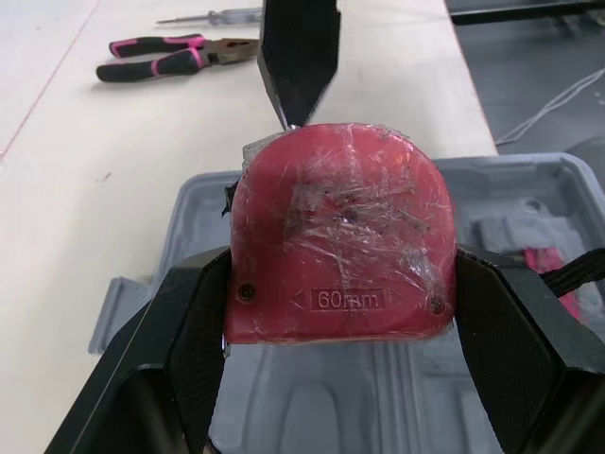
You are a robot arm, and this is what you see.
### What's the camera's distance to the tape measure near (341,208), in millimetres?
92

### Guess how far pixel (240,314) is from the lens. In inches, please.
3.4

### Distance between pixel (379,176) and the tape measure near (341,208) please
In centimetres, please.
1.3

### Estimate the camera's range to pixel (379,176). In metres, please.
0.094

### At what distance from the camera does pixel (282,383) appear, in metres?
0.175

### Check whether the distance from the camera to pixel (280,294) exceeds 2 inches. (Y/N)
Y

